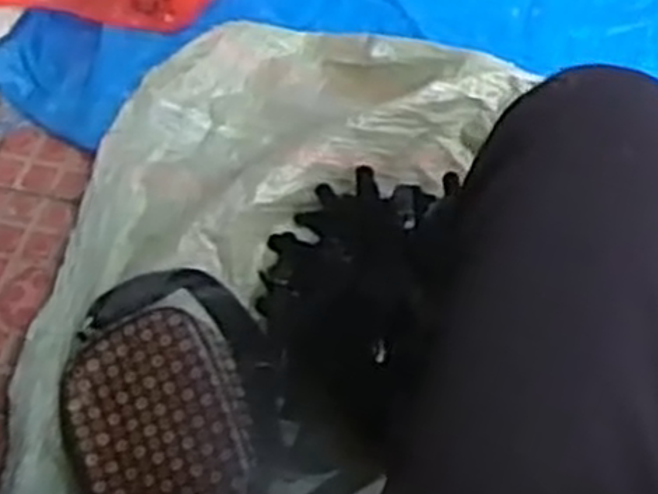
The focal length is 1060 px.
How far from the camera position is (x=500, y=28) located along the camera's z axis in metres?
1.232

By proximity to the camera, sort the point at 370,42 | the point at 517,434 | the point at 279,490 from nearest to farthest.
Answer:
the point at 517,434
the point at 279,490
the point at 370,42

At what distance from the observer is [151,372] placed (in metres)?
0.963

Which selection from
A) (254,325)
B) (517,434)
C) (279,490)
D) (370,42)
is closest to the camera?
(517,434)

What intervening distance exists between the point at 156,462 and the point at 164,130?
384 mm

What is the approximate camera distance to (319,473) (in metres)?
0.934

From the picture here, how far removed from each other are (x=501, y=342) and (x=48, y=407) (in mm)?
553

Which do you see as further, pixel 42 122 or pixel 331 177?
pixel 42 122

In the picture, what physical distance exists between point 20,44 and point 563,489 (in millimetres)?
942

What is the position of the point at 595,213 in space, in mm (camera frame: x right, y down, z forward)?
(141, -18, 555)

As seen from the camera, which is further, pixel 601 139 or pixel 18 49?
pixel 18 49

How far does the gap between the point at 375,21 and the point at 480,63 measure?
245mm

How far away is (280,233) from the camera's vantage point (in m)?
1.053

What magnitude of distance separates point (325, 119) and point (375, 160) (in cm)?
12.3

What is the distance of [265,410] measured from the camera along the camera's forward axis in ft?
3.267

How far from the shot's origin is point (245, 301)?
3.417 feet

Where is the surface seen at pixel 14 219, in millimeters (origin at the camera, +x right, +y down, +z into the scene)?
(-334, -30, 1155)

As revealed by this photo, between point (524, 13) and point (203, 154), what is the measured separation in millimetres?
412

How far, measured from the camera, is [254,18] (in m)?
1.255

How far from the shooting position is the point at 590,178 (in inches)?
22.06

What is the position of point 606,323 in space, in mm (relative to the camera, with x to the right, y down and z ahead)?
(144, 40, 545)

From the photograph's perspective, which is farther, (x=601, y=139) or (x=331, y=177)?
(x=331, y=177)

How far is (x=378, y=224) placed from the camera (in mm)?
956
